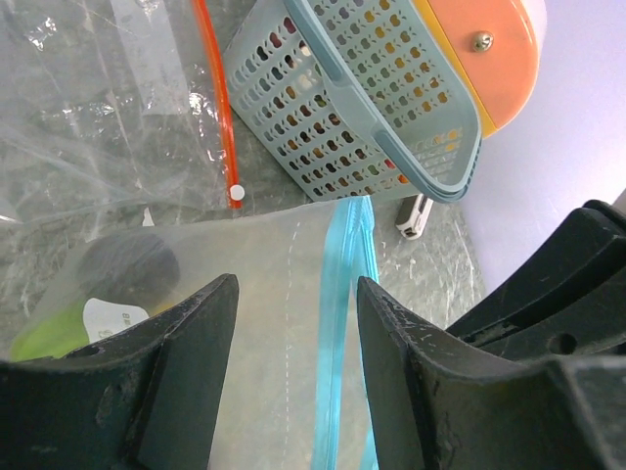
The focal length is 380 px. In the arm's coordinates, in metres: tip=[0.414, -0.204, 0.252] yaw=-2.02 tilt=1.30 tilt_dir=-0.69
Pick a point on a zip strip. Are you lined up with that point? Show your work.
Zip strip: at (202, 19)
Where the gripper would land, going straight down: (133, 330)
Offset right in the picture ~ -0.003 m
Offset up in the picture ~ 0.280 m
Picture right, in the arm's axes = (cos(yaw), sin(yaw)) = (cos(-2.02), sin(-2.02)) = (-0.434, -0.901)
Picture up, in the arm's axes = (-sin(yaw), cos(yaw)) = (0.901, -0.434)
Move = offset right * picture right + offset up * picture up = -0.003 * (-0.434, -0.901) + 0.280 * (0.901, -0.434) = (0.254, -0.119) m
Target = tip + move = (0.414, -0.204) + (0.254, -0.119) = (0.668, -0.323) m
Distance to move = sqrt(0.254**2 + (-0.119)**2) = 0.280 m
Lined up (within 0.02 m)? 0.280 >= 0.02, so no
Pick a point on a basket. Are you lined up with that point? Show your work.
Basket: at (344, 85)
Where the gripper would land, going straight down: (133, 330)
Offset right in the picture ~ 0.095 m
Offset up in the picture ~ 0.198 m
Picture right, in the arm's axes = (cos(yaw), sin(yaw)) = (cos(-2.02), sin(-2.02)) = (-0.434, -0.901)
Picture up, in the arm's axes = (-sin(yaw), cos(yaw)) = (0.901, -0.434)
Move = offset right * picture right + offset up * picture up = 0.095 * (-0.434, -0.901) + 0.198 * (0.901, -0.434) = (0.137, -0.172) m
Target = tip + move = (0.414, -0.204) + (0.137, -0.172) = (0.551, -0.376) m
Distance to move = sqrt(0.137**2 + (-0.172)**2) = 0.220 m
Lined up (within 0.02 m)? 0.220 >= 0.02, so no
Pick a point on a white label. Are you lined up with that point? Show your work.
White label: at (142, 20)
Where the gripper would land, going straight down: (133, 330)
Offset right in the picture ~ -0.042 m (measured in the arm's xy plane; from this camera angle, the point appears right of the landing spot)
Offset up in the picture ~ 0.311 m
Picture right, in the arm's axes = (cos(yaw), sin(yaw)) = (cos(-2.02), sin(-2.02)) = (-0.434, -0.901)
Picture up, in the arm's axes = (-sin(yaw), cos(yaw)) = (0.901, -0.434)
Move = offset right * picture right + offset up * picture up = -0.042 * (-0.434, -0.901) + 0.311 * (0.901, -0.434) = (0.298, -0.097) m
Target = tip + move = (0.414, -0.204) + (0.298, -0.097) = (0.712, -0.301) m
Distance to move = sqrt(0.298**2 + (-0.097)**2) = 0.313 m
Lined up (within 0.02 m)? 0.313 >= 0.02, so no
